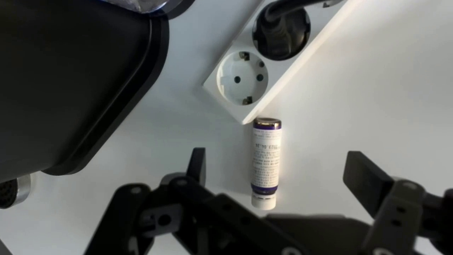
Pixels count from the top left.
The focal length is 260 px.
Q: Would you say the white power strip at (244, 79) or the black plug at (281, 33) is farther from the camera?
A: That would be the white power strip.
Q: What's the biggest dimension of the small bottle at (266, 159)? No need to be exact.
A: Probably 80 mm.
Q: Tell me how wide the small bottle at (266, 159) is. No need to be exact.
A: 23 mm or so.
